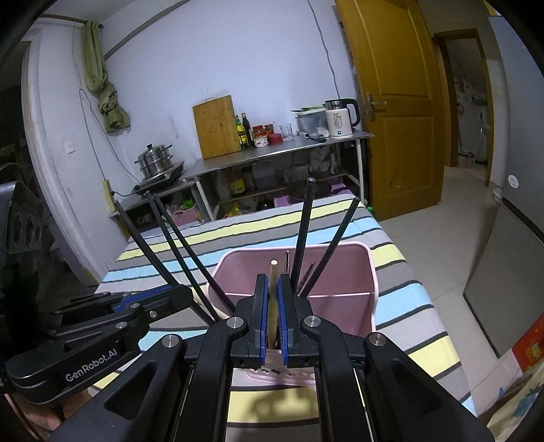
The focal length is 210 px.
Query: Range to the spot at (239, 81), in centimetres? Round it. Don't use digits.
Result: one hundred twenty-five centimetres
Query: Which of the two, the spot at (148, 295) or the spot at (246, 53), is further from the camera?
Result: the spot at (246, 53)
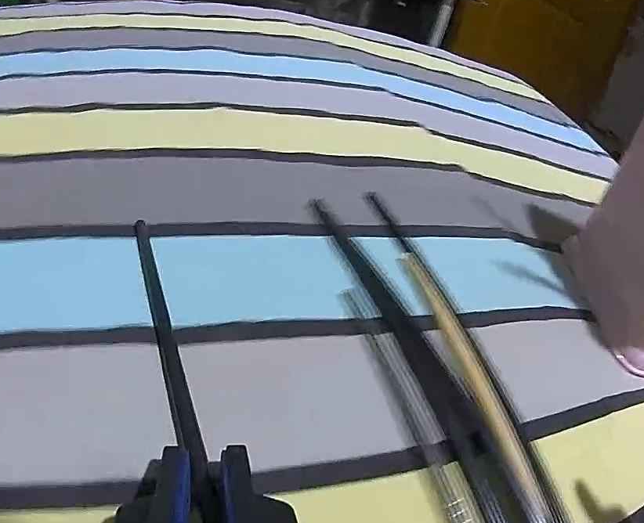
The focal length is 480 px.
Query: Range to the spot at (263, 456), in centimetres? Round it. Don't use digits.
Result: thirteen centimetres
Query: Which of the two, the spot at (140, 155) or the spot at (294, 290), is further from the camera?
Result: the spot at (140, 155)
